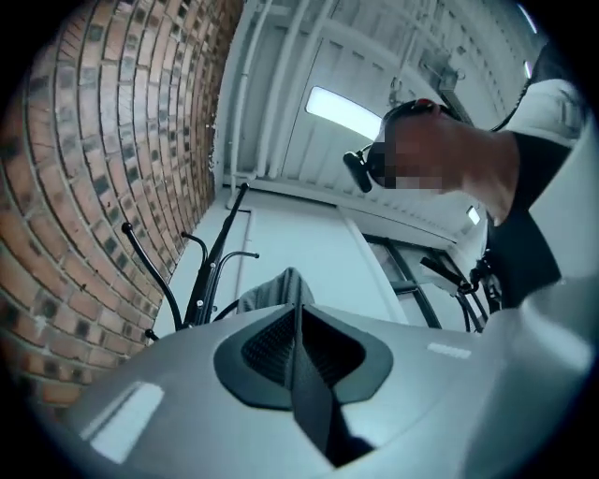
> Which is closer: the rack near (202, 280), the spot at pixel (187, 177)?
rack near (202, 280)
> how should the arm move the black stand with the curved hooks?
Grip the central pole, keep it upright.
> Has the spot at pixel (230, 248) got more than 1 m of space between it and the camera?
No.
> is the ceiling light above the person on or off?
It looks lit, glowing bright white.
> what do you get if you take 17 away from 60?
60 minus 17 is 43.
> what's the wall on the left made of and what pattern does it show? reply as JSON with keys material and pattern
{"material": "brick", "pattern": "staggered rows with pale mortar lines and some darker bricks"}
